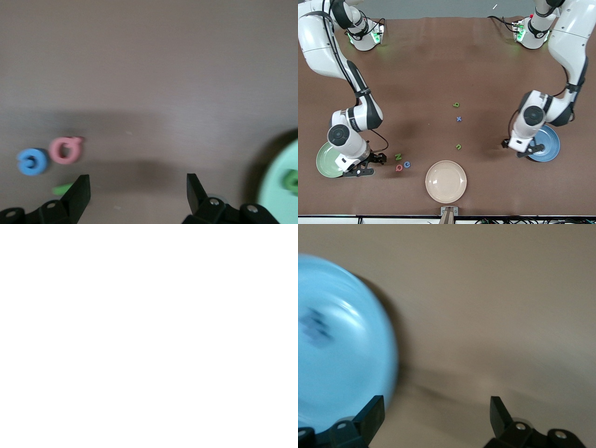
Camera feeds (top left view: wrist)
TCP correction for the pale green plate at [279, 201] - 16.3 cm right / 4.9 cm down
forward reach from the fingertips to the pale green plate at [279, 201] - 3.8 cm
